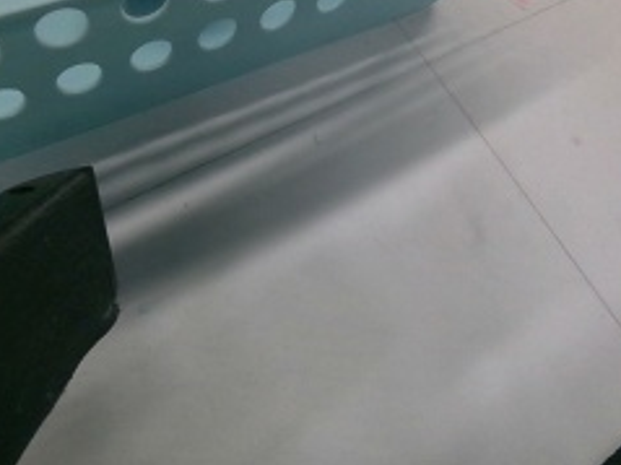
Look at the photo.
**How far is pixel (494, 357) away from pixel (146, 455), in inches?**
About 3.1 inches

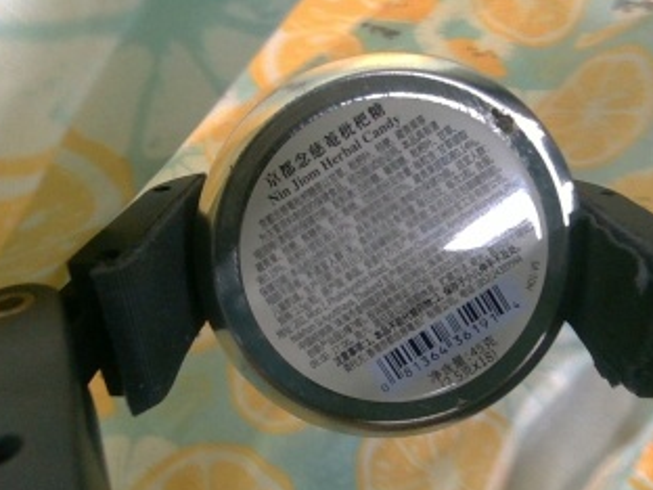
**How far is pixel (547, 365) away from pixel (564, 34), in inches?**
About 6.0 inches

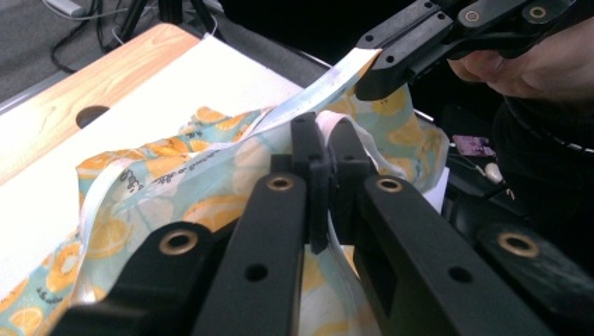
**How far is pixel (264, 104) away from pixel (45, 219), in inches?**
About 12.7 inches

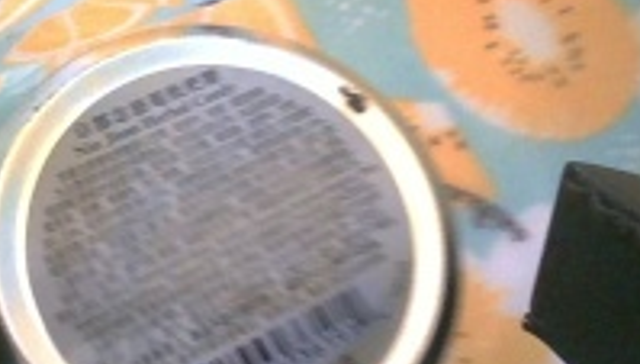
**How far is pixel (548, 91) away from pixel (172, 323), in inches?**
About 3.7 inches

